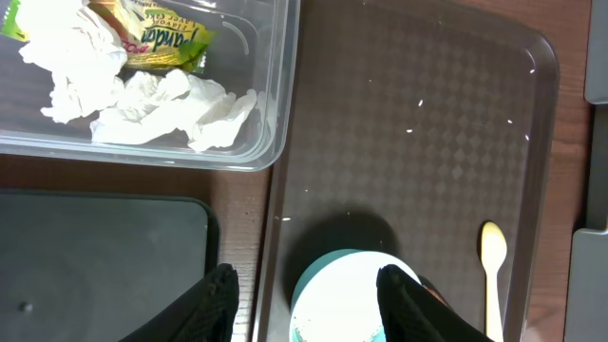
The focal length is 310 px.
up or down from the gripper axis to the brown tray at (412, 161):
Down
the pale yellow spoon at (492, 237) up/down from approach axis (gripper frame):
5 in down
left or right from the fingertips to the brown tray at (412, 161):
Right
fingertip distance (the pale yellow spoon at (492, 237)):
12 in
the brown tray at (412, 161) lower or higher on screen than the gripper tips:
Higher
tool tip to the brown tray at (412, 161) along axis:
8 in
